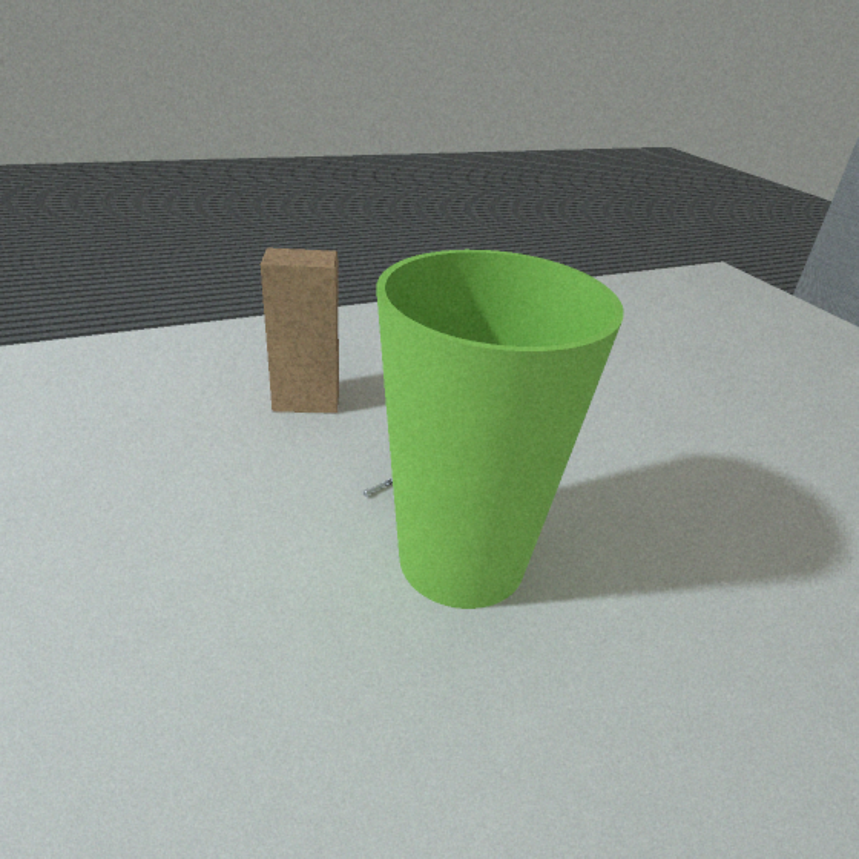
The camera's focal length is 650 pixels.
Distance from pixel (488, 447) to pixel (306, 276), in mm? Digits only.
185
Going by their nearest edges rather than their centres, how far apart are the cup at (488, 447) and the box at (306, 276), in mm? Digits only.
101
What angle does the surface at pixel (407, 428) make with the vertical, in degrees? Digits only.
6
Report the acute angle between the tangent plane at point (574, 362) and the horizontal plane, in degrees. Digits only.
84
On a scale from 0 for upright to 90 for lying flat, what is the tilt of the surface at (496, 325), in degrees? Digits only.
6
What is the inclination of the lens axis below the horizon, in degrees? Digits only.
35
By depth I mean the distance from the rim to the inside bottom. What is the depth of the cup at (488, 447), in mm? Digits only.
135
